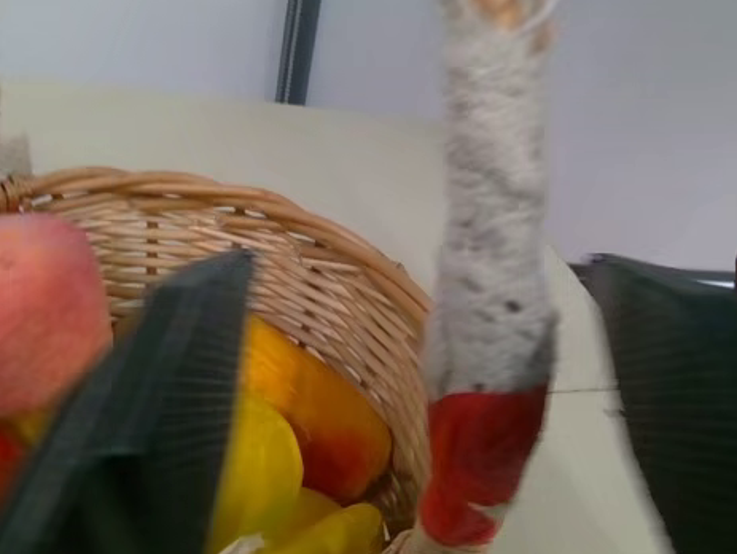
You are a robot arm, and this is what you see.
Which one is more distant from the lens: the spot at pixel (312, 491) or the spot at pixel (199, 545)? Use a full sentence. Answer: Looking at the spot at pixel (312, 491) and the spot at pixel (199, 545), the one further back is the spot at pixel (312, 491).
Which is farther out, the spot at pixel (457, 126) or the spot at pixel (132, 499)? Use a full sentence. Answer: For the spot at pixel (457, 126) versus the spot at pixel (132, 499), the deeper object is the spot at pixel (457, 126).
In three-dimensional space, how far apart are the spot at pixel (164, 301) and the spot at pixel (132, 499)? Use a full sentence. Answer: The distance from the spot at pixel (164, 301) to the spot at pixel (132, 499) is 24 mm.
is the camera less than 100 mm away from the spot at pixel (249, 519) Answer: no
